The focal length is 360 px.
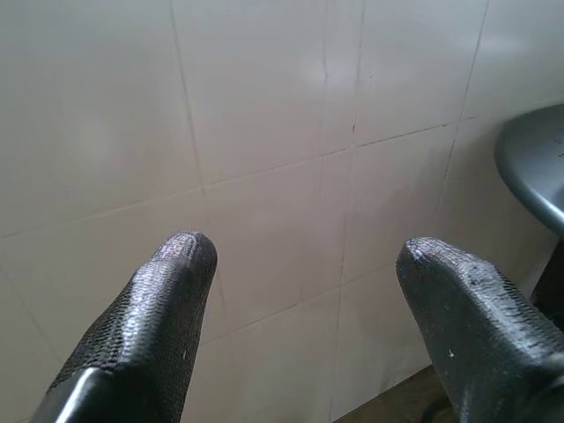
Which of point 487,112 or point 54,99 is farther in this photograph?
point 487,112

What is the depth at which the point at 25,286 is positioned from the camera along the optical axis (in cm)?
33.7

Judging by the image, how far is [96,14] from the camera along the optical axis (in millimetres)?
261

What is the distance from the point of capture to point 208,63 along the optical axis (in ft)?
1.032

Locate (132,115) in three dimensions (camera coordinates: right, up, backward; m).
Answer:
(-0.129, 0.080, -0.306)

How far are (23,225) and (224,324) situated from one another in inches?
10.72

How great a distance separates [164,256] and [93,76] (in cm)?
25.6

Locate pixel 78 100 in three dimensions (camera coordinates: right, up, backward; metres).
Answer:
(-0.161, 0.087, -0.282)

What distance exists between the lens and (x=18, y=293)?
33.7cm

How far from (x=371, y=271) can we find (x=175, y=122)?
1.341ft

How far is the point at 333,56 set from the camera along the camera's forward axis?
36.9 centimetres

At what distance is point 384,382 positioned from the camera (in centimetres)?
86.7

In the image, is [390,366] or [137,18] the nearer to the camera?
[137,18]

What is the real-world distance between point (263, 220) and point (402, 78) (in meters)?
0.238

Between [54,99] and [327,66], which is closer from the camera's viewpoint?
[54,99]

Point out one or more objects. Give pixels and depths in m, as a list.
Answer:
- tiled wall (264, 107): 0.360 m

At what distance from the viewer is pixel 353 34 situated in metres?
0.367

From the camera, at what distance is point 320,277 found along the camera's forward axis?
540 millimetres
